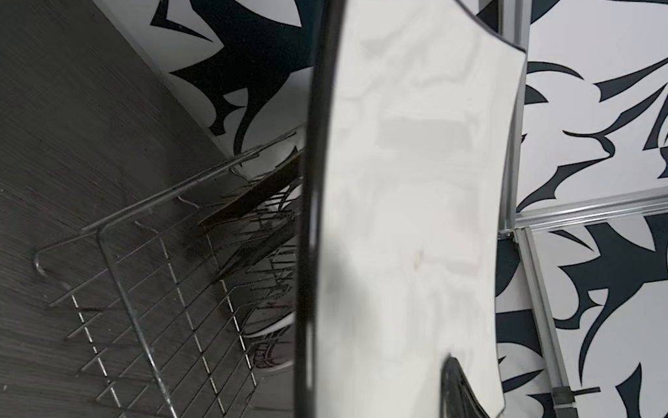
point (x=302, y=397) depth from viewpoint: 91mm
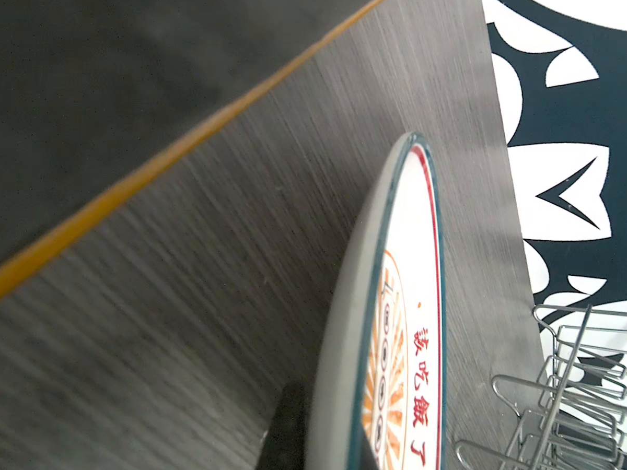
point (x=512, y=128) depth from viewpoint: 345mm
